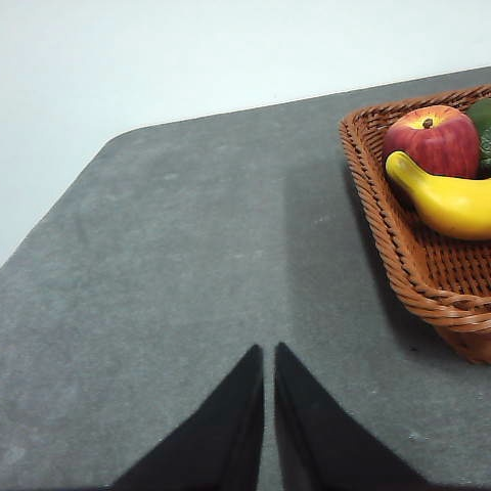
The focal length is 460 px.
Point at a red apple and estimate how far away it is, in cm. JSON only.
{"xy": [438, 135], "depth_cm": 32.4}
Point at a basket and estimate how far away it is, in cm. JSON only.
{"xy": [490, 324], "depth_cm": 19.5}
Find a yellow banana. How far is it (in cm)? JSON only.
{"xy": [462, 209], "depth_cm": 28.8}
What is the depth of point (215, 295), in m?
0.34
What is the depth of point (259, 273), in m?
0.35
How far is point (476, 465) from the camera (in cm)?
20.6
